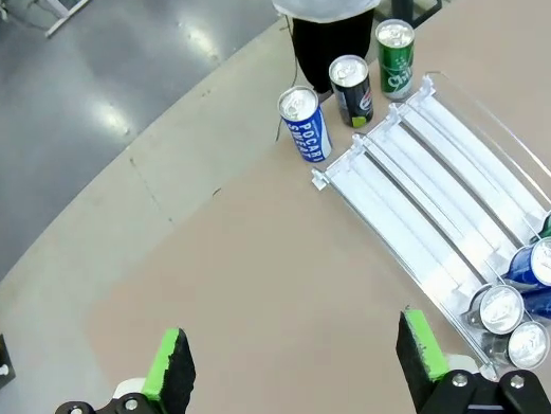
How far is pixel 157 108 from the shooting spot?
1.865m

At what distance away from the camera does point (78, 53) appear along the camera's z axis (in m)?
2.241

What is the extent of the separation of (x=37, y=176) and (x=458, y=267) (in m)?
2.267

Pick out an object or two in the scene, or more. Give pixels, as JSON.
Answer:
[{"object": "clear plastic three-lane can rack", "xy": [433, 175]}]

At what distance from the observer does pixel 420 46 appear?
0.597 m

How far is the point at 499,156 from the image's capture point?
1.674 ft

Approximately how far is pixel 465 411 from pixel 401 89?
0.541m

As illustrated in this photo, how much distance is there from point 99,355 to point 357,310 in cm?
44.2

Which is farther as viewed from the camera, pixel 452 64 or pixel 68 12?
pixel 68 12

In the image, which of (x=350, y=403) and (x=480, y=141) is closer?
(x=350, y=403)

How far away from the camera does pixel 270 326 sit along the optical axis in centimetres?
52.8

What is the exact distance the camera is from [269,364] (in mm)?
512

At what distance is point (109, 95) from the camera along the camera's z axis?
2000 mm

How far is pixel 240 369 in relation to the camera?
52.1 centimetres

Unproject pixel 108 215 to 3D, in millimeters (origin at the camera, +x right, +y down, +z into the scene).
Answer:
(-811, 37, 1744)

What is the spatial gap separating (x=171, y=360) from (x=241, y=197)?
48.3cm

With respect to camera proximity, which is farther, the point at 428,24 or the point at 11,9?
the point at 11,9

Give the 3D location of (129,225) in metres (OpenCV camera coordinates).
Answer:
(-0.677, 0.080, 1.693)
